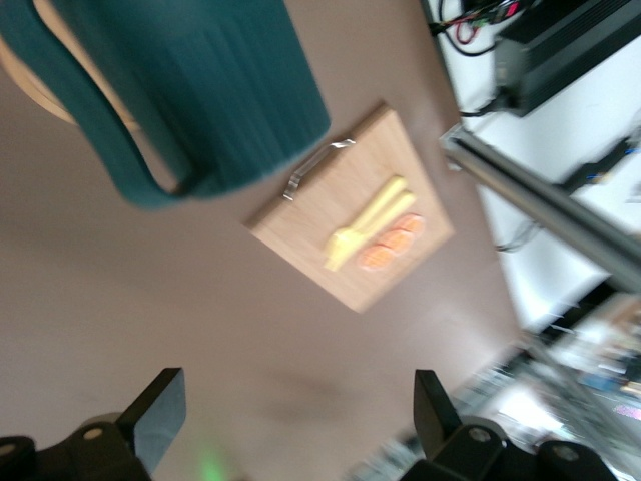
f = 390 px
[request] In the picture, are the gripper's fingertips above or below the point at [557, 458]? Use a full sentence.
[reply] The gripper's fingertips appear above the point at [557, 458] in the picture.
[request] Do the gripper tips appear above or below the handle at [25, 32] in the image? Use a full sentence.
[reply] The gripper tips appear below the handle at [25, 32] in the image.
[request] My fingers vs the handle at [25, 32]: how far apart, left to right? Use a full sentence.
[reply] Compared with the fingertips, the handle at [25, 32] sits off to the side by 10.7 cm to the left.
